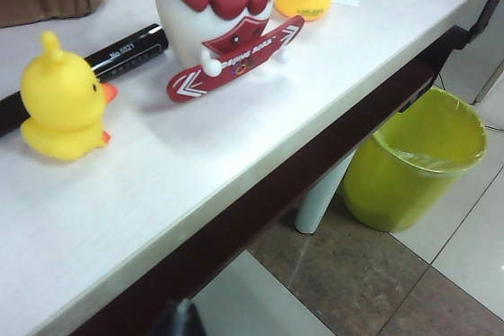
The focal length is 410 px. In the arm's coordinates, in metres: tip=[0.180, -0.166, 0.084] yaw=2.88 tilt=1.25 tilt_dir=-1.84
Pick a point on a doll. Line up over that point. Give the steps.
Doll: pixel (214, 6)
Spot straight below the gripper: below the image
Offset right in the image ≈ 0.002 m
Offset up in the image ≈ 0.148 m
Image right, in the arm's axes = (cos(yaw), sin(yaw)) = (cos(2.88), sin(2.88)) = (-0.966, 0.259)
Image up, in the arm's axes = (-sin(yaw), cos(yaw)) = (-0.259, -0.966)
Move = offset right · image right + offset up · image up = 0.002 · (-0.966, 0.259) + 0.148 · (-0.259, -0.966) = (-0.040, -0.142) m
Goal = tip + move = (0.180, -0.166) + (-0.040, -0.142) = (0.140, -0.308) m
Distance to move = √((-0.040)² + (-0.142)²) = 0.148 m
Already lined up (within 0.02 m)? 0.148 ≥ 0.02, so no
